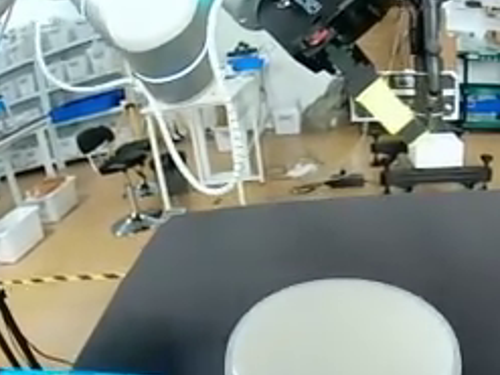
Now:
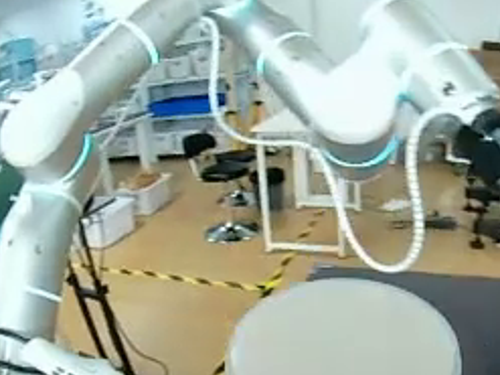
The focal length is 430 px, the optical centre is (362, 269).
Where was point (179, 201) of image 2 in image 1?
[86, 203]
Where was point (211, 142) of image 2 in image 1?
[109, 136]
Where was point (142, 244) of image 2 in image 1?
[52, 251]
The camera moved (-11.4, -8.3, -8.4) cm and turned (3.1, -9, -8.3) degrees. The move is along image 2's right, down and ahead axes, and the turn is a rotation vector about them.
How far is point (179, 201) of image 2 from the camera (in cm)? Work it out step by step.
In image 1: (86, 203)
Lens distortion: too large to triangulate
Estimated depth: about 311.4 cm
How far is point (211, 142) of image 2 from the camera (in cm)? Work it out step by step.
In image 1: (109, 136)
Lens distortion: too large to triangulate
Estimated depth: about 254.0 cm
